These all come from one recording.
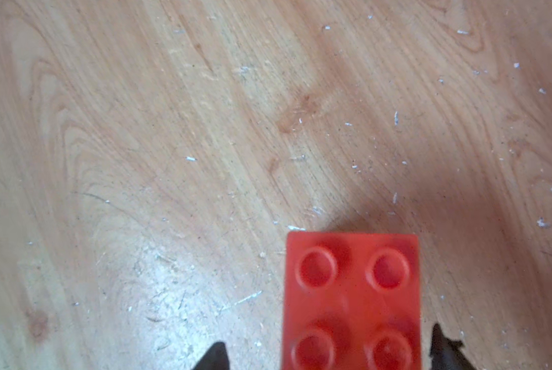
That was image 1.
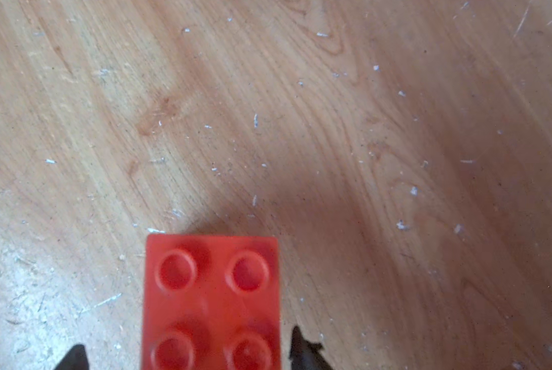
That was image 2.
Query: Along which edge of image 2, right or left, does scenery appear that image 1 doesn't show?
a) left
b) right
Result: b)
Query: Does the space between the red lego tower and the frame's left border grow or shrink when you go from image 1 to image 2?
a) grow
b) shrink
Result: b)
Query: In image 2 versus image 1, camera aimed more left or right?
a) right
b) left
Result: a)
